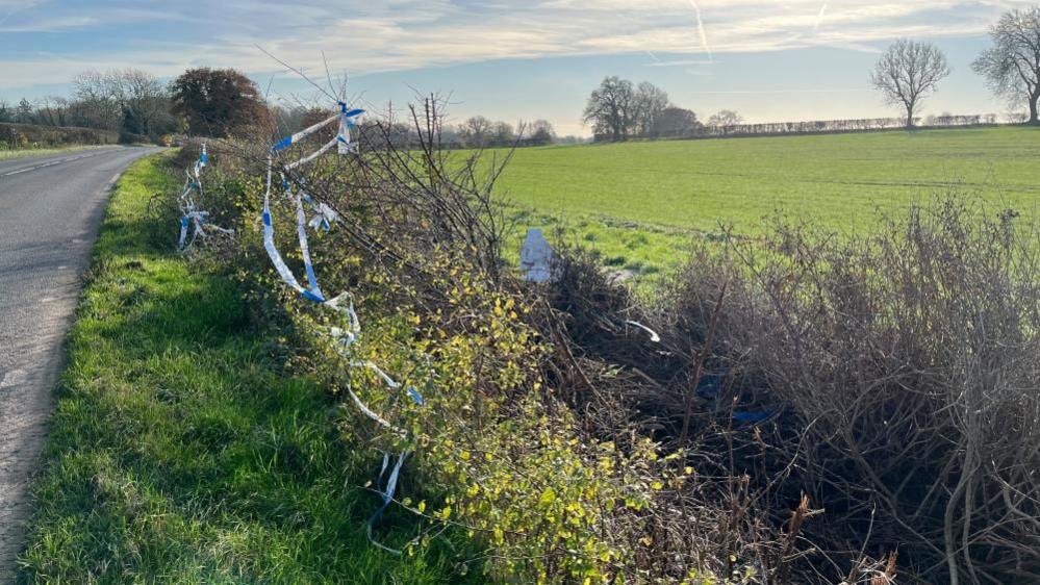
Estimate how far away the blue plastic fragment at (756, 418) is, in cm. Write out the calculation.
Edges: (731, 416), (774, 416)
Real span ≈ 31.6 cm
Span in the image = 774 - 731 = 43 px
Focal length ≈ 750 px
Distance = focal length · real span / span in the image = 750 · 31.6 / 43 = 551.2 cm
